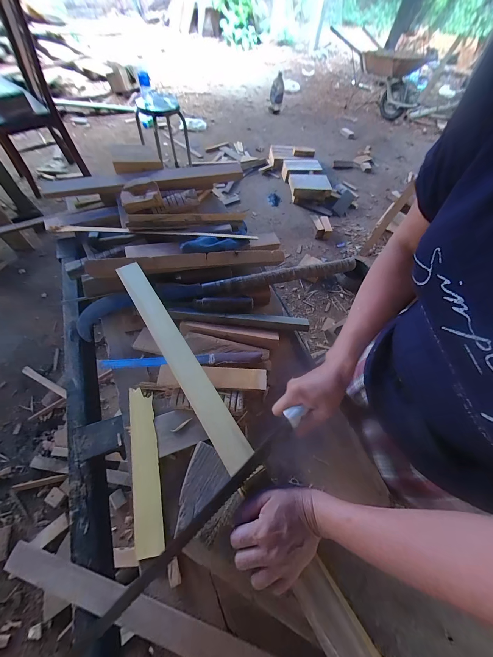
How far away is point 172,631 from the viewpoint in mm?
332

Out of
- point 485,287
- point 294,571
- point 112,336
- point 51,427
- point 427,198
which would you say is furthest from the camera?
point 51,427

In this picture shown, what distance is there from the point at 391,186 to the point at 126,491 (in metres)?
2.936

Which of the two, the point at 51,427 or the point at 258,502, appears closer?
the point at 258,502

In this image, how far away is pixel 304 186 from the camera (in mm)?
1950

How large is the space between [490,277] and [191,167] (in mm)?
2491

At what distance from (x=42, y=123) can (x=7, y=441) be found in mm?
2181

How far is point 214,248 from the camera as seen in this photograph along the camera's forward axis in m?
0.593

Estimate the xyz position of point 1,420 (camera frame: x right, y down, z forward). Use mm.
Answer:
(-1061, 398, 1065)

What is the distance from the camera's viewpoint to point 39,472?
0.967 metres

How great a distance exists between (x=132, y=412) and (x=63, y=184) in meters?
2.474

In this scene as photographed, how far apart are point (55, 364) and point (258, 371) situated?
3.899 ft

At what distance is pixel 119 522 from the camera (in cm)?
87.4

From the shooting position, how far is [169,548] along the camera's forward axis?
1.037 feet

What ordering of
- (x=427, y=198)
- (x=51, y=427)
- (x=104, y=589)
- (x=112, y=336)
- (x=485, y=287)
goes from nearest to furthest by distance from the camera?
(x=485, y=287), (x=427, y=198), (x=104, y=589), (x=112, y=336), (x=51, y=427)

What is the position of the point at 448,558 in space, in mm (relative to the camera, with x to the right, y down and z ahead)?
(169, 193, 206)

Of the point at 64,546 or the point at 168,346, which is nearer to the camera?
the point at 168,346

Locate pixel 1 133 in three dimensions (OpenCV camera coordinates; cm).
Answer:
(-177.6, -141.1, 178.1)

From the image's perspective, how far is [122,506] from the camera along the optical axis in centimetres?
90.1

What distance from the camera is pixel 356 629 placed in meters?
0.294

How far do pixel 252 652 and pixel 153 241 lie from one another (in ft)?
2.487

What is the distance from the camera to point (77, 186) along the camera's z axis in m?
2.038

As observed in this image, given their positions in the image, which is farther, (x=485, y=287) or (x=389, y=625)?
(x=389, y=625)
